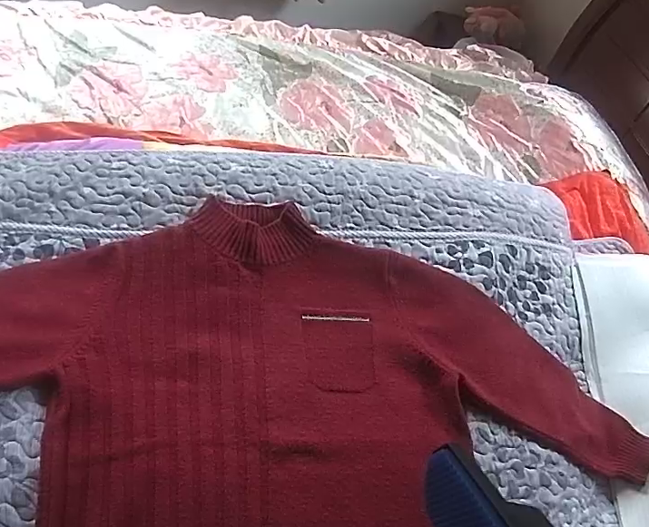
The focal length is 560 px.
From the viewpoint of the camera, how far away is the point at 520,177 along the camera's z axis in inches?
51.67

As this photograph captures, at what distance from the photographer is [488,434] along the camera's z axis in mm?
627

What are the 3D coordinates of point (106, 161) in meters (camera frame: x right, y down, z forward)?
(-0.297, -0.146, 0.720)

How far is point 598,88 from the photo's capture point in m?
1.606

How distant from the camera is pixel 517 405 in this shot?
0.658 meters

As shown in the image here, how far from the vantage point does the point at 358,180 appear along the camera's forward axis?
0.786 m

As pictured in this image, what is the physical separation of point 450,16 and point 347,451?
202.0 cm

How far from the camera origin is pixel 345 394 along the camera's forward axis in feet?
2.005

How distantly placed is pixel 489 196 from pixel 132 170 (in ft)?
1.748

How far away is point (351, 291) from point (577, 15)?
1762 millimetres

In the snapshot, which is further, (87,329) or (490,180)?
(490,180)

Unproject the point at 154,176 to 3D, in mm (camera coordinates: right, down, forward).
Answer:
(-227, -120, 722)

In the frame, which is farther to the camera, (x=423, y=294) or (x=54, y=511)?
(x=423, y=294)

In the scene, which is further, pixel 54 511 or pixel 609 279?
pixel 609 279

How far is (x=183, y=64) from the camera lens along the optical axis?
4.281ft

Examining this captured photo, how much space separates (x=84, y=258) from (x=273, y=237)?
0.238m

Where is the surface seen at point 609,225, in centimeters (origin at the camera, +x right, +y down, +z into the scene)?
(63.9, -8.7, 111.8)

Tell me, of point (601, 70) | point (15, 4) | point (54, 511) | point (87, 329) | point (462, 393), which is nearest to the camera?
point (54, 511)

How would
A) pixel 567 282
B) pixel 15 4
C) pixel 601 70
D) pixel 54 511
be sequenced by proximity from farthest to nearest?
pixel 601 70 → pixel 15 4 → pixel 567 282 → pixel 54 511

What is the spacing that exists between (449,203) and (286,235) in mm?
260

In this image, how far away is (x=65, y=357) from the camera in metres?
0.529

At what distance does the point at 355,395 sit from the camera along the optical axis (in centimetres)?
61.2

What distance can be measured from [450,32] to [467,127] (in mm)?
873
